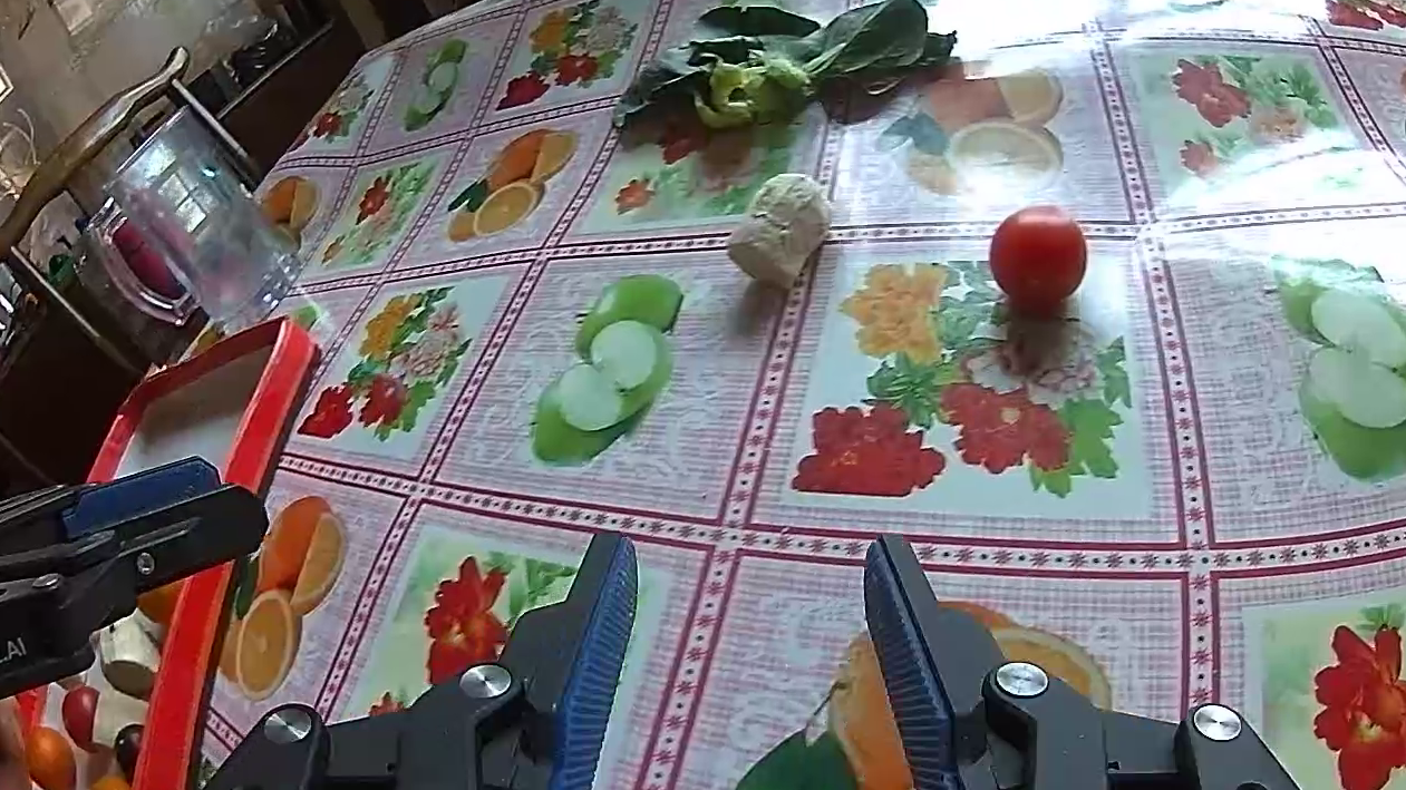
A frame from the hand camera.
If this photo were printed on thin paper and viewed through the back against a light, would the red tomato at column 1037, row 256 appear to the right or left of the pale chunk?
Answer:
Left.
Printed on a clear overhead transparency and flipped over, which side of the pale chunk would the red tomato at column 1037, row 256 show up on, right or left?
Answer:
Left.
